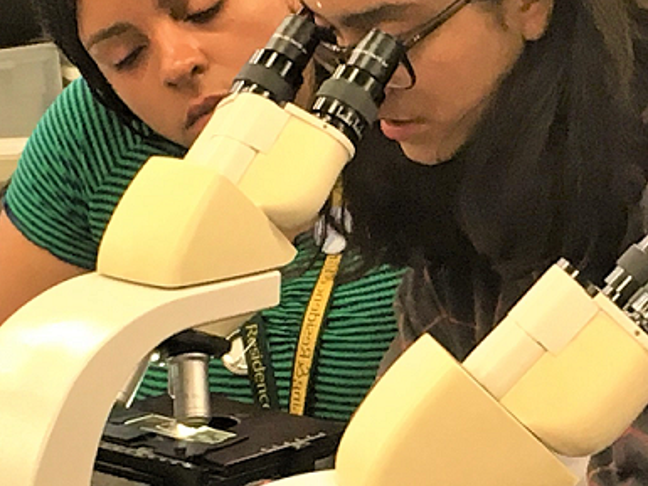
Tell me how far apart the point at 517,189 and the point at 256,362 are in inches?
16.7

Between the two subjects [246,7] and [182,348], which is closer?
[182,348]

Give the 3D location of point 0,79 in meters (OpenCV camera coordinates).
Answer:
(-0.65, -0.33, 4.67)

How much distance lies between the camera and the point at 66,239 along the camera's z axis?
223 centimetres

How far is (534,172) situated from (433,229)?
0.47ft

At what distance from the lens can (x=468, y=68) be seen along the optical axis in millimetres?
1546

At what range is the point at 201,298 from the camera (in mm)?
1275

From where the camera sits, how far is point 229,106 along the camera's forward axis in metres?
1.30

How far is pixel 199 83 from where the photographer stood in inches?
77.5

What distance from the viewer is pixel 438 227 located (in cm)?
165

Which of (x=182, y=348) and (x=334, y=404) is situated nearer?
(x=182, y=348)

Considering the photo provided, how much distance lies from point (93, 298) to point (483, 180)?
0.36 meters

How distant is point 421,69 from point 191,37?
1.48ft

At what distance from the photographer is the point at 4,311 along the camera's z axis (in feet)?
7.23

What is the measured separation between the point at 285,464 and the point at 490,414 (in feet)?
1.33

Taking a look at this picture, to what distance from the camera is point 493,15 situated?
1542mm

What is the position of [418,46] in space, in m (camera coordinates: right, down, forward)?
(0.06, -0.14, 1.53)

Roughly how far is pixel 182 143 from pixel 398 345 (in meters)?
0.36

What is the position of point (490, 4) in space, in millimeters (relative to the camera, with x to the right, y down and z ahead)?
(115, -165, 1538)

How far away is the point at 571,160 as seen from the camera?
60.0 inches
